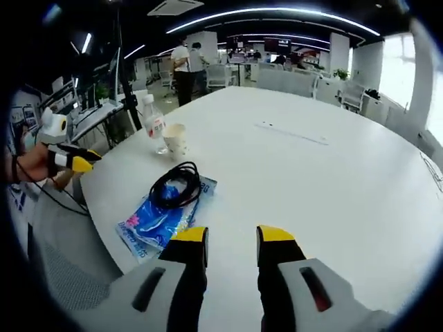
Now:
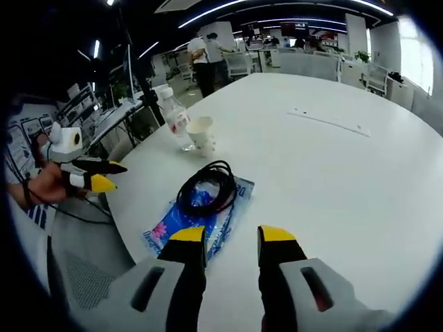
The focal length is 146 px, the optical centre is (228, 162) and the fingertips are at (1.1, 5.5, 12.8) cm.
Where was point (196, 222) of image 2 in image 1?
[165, 213]
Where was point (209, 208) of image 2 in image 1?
[177, 201]
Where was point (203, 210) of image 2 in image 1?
[171, 203]
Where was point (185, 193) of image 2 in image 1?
[157, 189]
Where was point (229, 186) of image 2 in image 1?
[194, 183]
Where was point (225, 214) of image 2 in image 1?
[190, 207]
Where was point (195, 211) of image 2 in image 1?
[165, 204]
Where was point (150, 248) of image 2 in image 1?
[124, 237]
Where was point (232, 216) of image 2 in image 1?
[196, 209]
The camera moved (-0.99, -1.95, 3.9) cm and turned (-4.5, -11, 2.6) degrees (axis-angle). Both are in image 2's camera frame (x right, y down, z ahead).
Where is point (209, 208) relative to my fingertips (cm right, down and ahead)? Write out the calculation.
Match in image 1: (177, 201)
Lens distortion: small
With the camera's turn undone = (177, 201) rotated by (4.5, 11, -2.6) degrees = (209, 189)
Shift in y = 189 − 208 = -19 px
Pixels from centre = 189 − 162 = 27 px
Depth = (focal length × move down − pixels from centre × move ahead) ÷ shift = (146 × (-1.95) − 27 × 3.9) ÷ (-19) = (-284.7 − 105.3) ÷ (-19) = -390 ÷ (-19) = 20.5 cm
Right of the camera ≈ -2.7 cm
Down from the camera ≈ 6.8 cm
From the fingertips = (right, down, depth) − fingertips = (-2.7, 6.8, 20.5) − (1.1, 5.5, 12.8) = (-3.8, 1.3, 7.7) cm
Is that point where the fingertips would close? no
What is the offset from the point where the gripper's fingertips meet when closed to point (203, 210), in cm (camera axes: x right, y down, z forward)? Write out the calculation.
Match in image 1: (171, 203)
Lens distortion: small
With the camera's turn undone = (171, 203) rotated by (4.5, 11, -2.6) degrees = (204, 191)
Shift in y = 191 − 210 = -19 px
Pixels from centre = 191 − 162 = 29 px
Depth = (focal length × move down − pixels from centre × move ahead) ÷ shift = (146 × (-1.95) − 29 × 3.9) ÷ (-19) = (-284.7 − 113.1) ÷ (-19) = -397.8 ÷ (-19) = 20.9 cm
Right of the camera ≈ -3.8 cm
Down from the camera ≈ 7.3 cm
From the fingertips = (right, down, depth) − fingertips = (-3.8, 7.3, 20.9) − (1.1, 5.5, 12.8) = (-4.9, 1.8, 8.1) cm
Is that point where the fingertips would close? no
